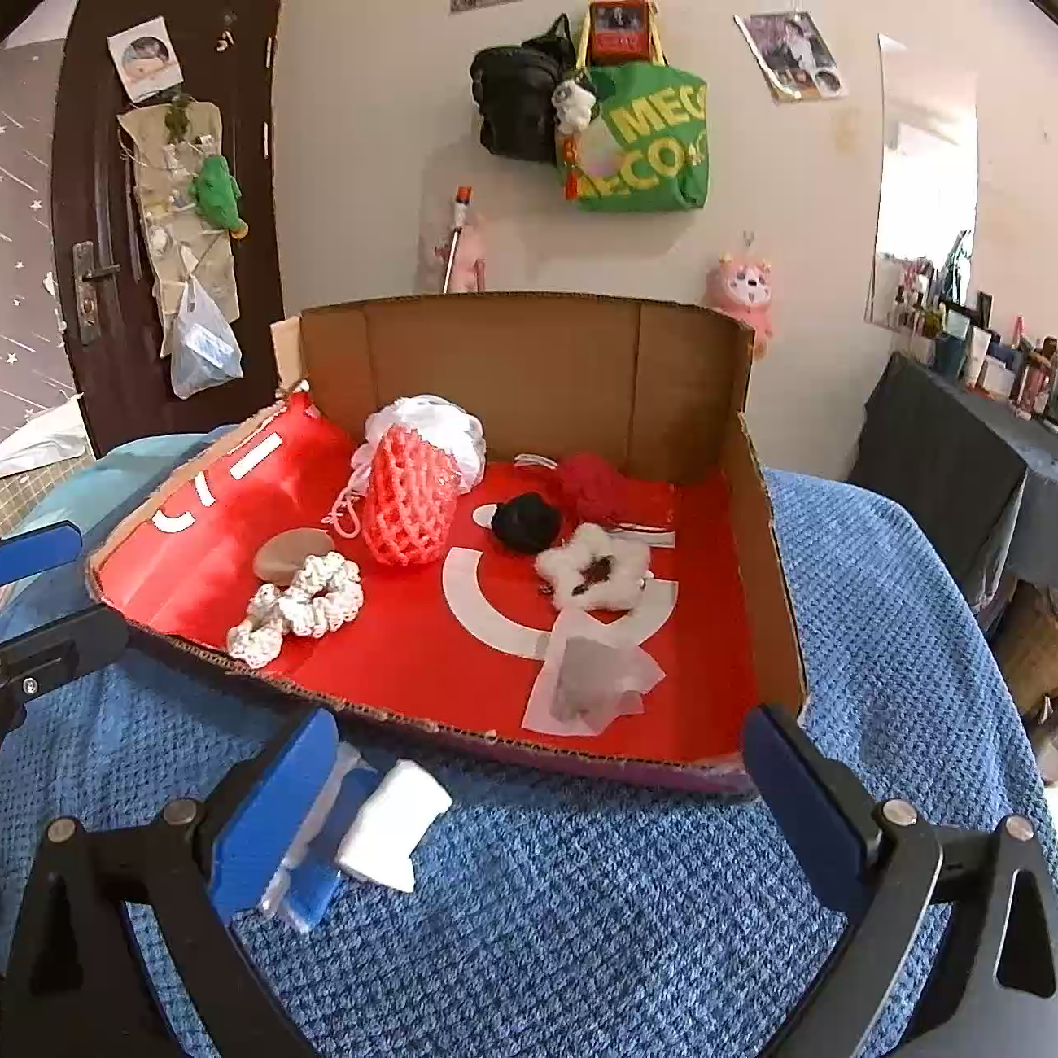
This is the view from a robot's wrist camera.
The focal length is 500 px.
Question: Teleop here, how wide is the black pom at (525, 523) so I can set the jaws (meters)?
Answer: approx. 0.039 m

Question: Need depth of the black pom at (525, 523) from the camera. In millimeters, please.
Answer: approx. 294 mm

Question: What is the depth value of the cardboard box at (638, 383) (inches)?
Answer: approx. 13.2 in

